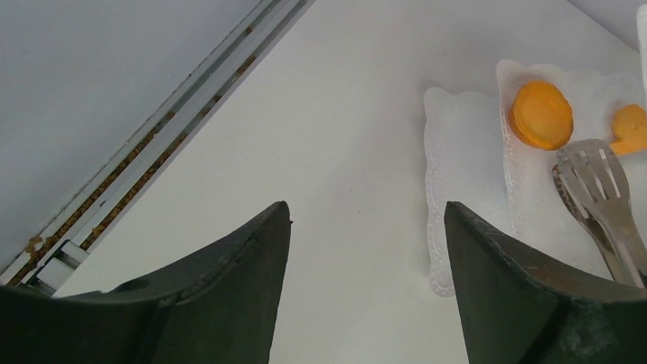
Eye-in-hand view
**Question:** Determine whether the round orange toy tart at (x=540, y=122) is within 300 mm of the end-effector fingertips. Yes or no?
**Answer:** Yes.

